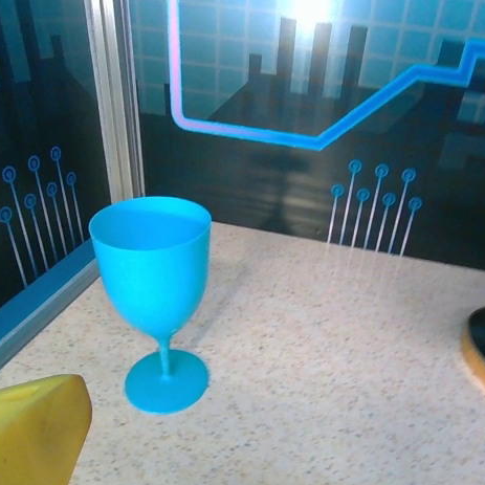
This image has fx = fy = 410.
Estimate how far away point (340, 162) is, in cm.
56.9
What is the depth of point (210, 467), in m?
0.311
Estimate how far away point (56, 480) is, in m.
0.083
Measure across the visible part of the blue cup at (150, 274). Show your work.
Physical size: about 18.4 cm
Opposite edges: (150, 197), (150, 413)
Size in the image = 413 - 197 = 216 px
